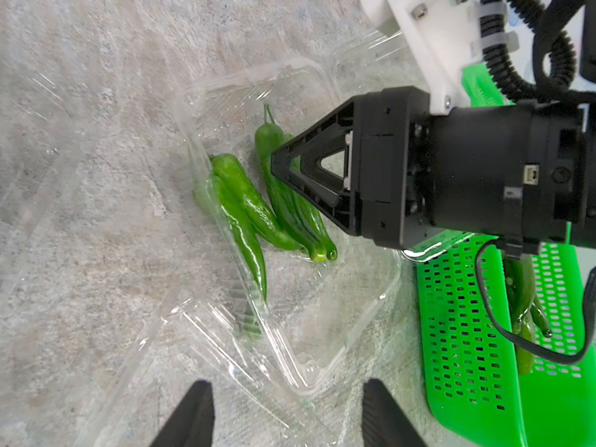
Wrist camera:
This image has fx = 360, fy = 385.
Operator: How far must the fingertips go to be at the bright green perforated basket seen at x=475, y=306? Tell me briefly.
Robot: Approximately 280 mm.
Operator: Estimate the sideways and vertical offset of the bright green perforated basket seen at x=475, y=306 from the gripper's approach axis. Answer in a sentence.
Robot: Move the gripper 164 mm to the right and 142 mm down.
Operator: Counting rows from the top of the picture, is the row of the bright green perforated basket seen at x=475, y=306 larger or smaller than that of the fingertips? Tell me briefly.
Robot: The row number is smaller for the bright green perforated basket seen at x=475, y=306.
